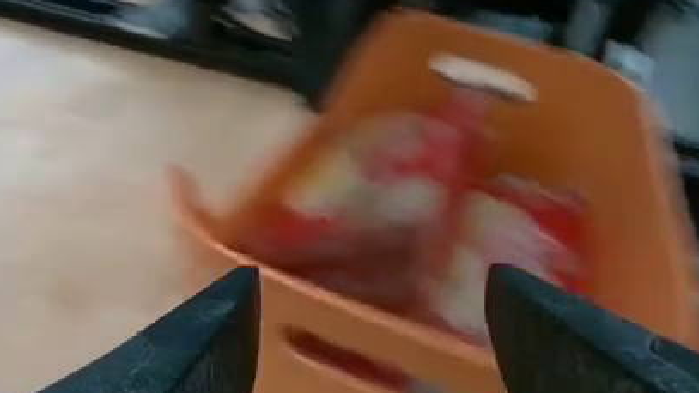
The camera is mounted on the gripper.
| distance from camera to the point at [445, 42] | 379 mm |
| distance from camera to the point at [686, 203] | 494 mm |
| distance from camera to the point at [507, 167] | 395 mm |
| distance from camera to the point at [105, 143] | 410 mm |
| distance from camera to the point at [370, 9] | 284 mm |
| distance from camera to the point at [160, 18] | 566 mm |
